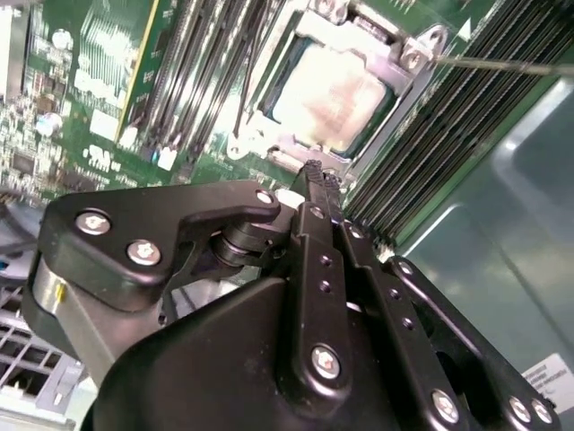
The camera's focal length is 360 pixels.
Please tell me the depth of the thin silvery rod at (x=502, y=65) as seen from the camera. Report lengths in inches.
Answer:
6 in
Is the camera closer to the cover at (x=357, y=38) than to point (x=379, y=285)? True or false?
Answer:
false
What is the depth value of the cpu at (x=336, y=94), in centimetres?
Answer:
17 cm
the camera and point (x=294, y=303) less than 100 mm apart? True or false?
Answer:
true
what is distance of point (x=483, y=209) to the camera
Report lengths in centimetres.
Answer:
18 cm
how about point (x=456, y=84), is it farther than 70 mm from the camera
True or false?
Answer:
true
